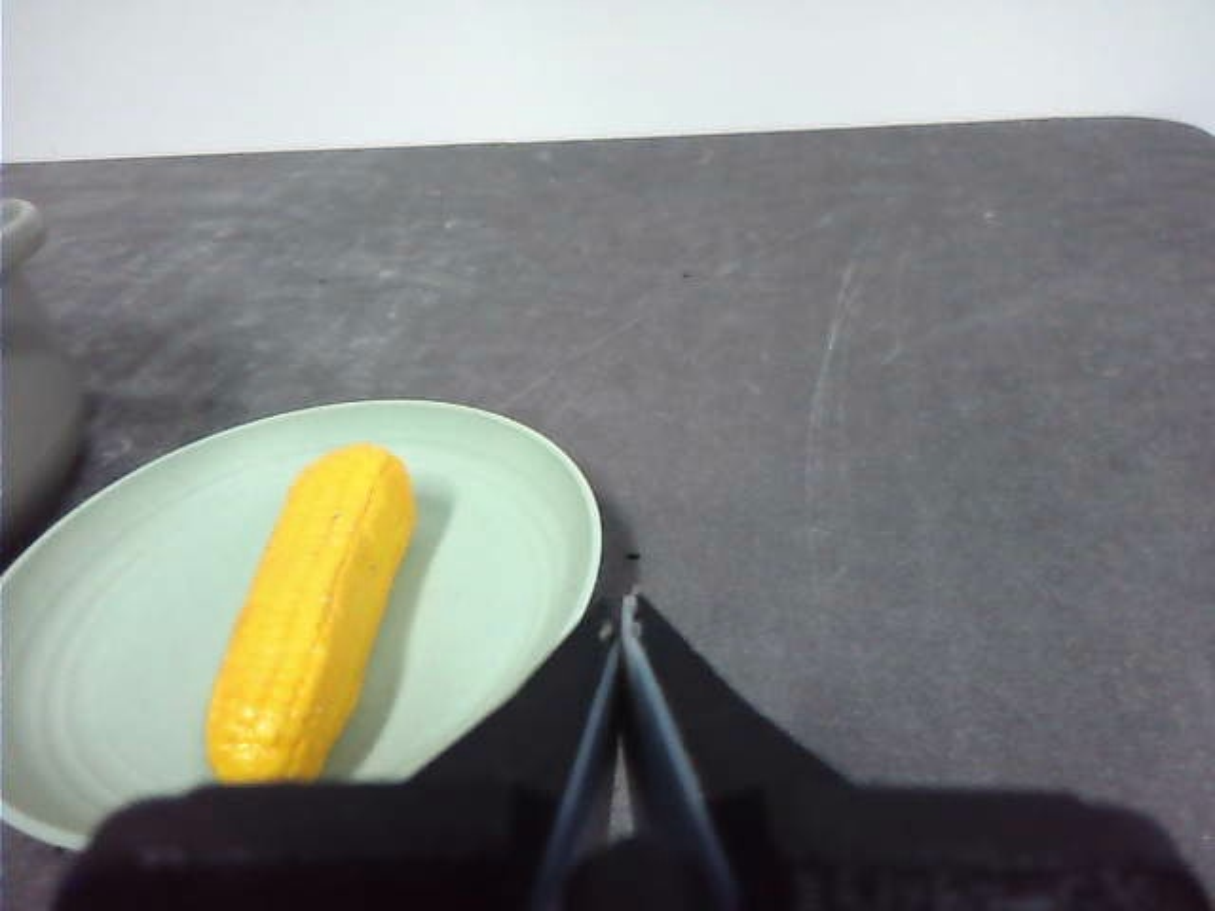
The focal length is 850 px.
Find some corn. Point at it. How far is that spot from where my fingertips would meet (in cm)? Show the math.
Where the fingertips would meet: at (622, 618), depth ≈ 13.4 cm
Corn: at (289, 682), depth ≈ 22.9 cm
Forward = object depth − fingertip depth = 22.9 − 13.4 = 9.5 cm
Right of the fingertips ≈ -8.9 cm
Down from the fingertips ≈ 3.5 cm
Distance = √(forward² + right² + down²) = √(9.5² + (-8.9)² + 3.5²) = 13.5 cm
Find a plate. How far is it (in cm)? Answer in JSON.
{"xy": [124, 598], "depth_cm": 30.5}
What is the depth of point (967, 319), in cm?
43.7
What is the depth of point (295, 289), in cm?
53.2
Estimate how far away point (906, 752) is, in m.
0.240
